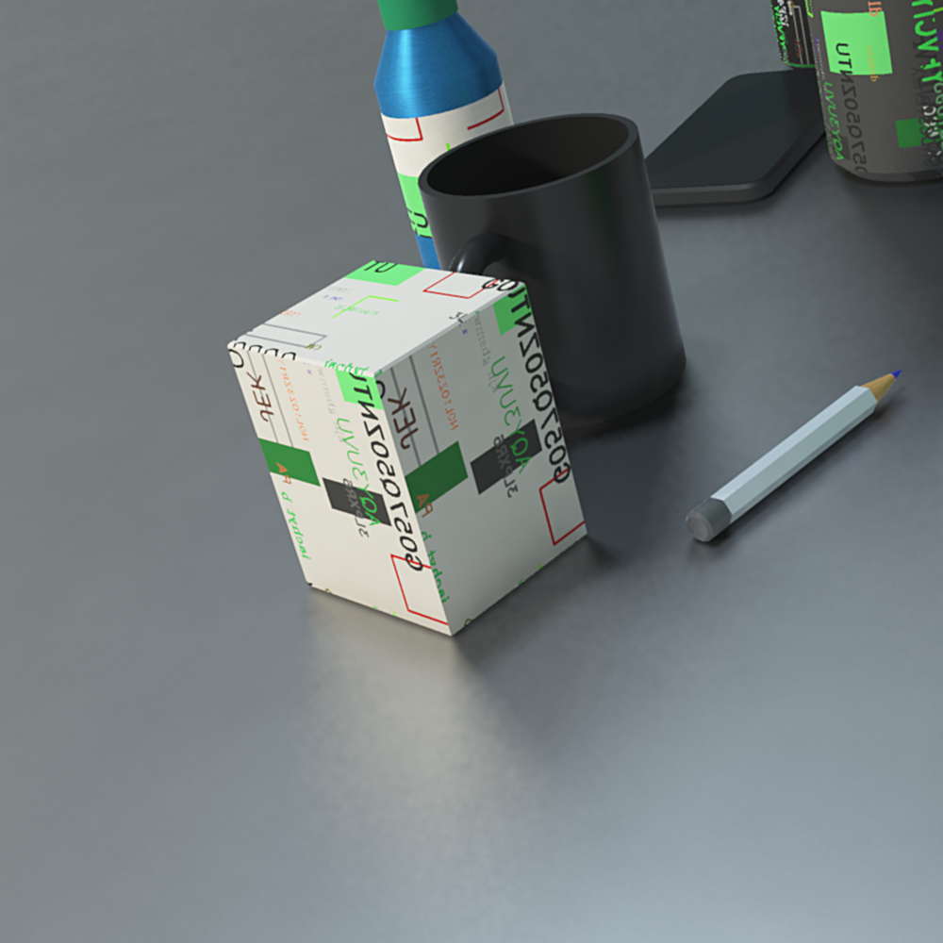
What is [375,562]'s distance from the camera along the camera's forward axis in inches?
19.70

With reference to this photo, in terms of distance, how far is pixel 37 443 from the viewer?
2.247ft

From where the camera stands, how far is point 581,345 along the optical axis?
57.2 centimetres

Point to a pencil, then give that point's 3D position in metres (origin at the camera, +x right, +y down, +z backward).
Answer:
[786, 459], at (0.090, -0.003, -0.518)

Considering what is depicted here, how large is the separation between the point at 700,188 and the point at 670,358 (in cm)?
16.1

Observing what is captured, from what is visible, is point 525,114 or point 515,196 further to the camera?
point 525,114

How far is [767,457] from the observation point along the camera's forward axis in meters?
0.518

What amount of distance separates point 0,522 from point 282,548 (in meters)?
0.126

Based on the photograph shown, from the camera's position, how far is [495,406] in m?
0.487

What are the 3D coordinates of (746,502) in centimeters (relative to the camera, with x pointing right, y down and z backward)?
(7.7, 0.9, -50.6)

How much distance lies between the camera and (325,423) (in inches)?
19.02

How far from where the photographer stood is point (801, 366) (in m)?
0.584

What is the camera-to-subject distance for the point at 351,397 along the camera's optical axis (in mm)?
468

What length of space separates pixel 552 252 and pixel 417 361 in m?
0.108

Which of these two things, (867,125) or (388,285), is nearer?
(388,285)

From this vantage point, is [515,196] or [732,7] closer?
[515,196]

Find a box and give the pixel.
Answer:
(412, 439)

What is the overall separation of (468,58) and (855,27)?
5.81 inches

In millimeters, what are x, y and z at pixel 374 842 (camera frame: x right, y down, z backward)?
(-23, 87, -421)
